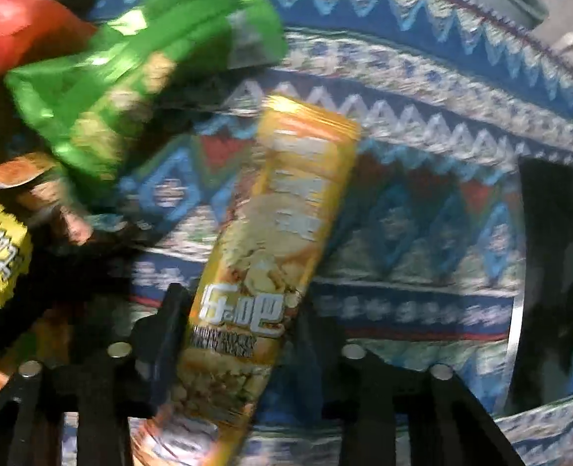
measured depth of the spot at pixel <346, 58> (centimetres)	13.3
range the spot at pixel <298, 39> to the spot at pixel <78, 208> (centimetres)	12.9
the spot at pixel <78, 208> distance to camera (centimetres)	10.2
the spot at pixel <54, 24> range from camera (centimetres)	7.1
depth at the spot at pixel <325, 135> (centimetres)	9.4
